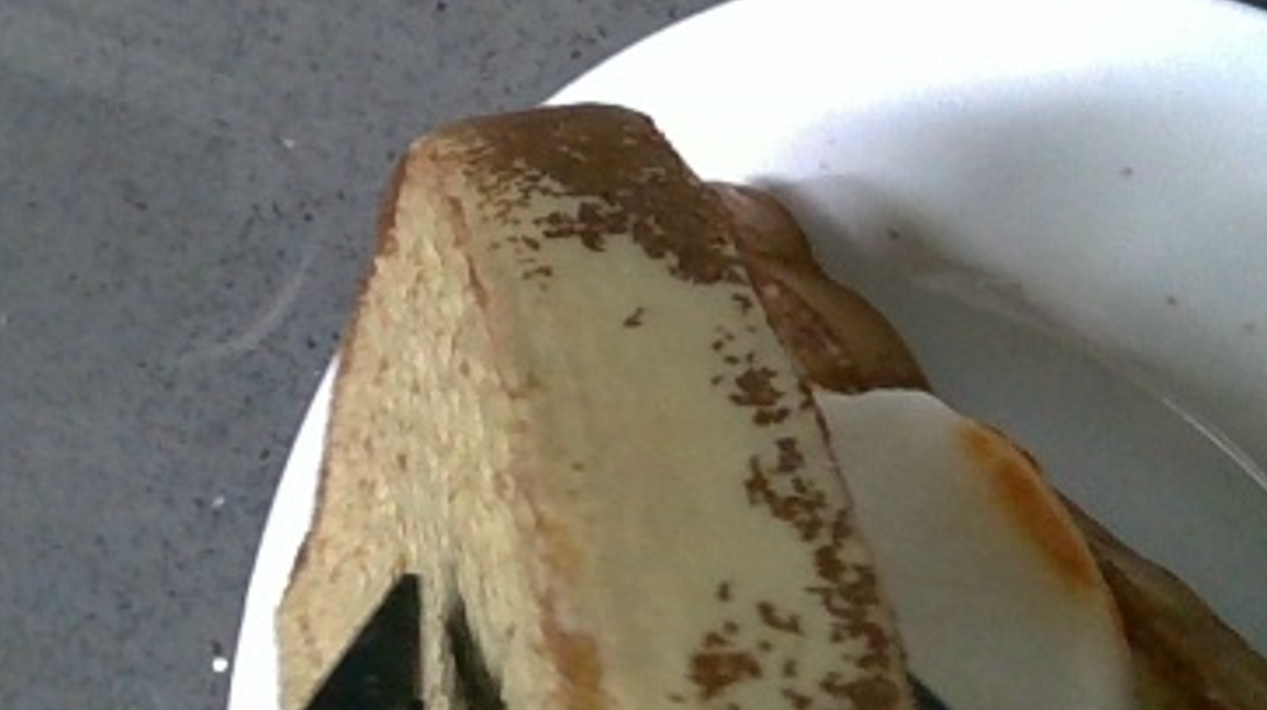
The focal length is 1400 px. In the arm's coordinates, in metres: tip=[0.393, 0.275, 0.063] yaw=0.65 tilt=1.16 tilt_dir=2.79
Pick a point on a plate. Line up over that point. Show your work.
Plate: pixel (1174, 236)
Spot straight below the gripper: (565, 608)
Offset right in the image ≈ 0.018 m
Offset up in the image ≈ 0.043 m
Image right, in the arm's axes = (cos(yaw), sin(yaw)) = (cos(0.65), sin(0.65)) = (0.796, 0.605)
Image up, in the arm's axes = (-sin(yaw), cos(yaw)) = (-0.605, 0.796)
Move = offset right × image right + offset up × image up = 0.018 × (0.796, 0.605) + 0.043 × (-0.605, 0.796) = (-0.012, 0.045) m
New position = tip + move = (0.393, 0.275) + (-0.012, 0.045) = (0.381, 0.320) m
Length of the move = √((-0.012)² + 0.045²) = 0.047 m
Lined up before moving (within 0.02 m)? 0.047 ≥ 0.02, so no
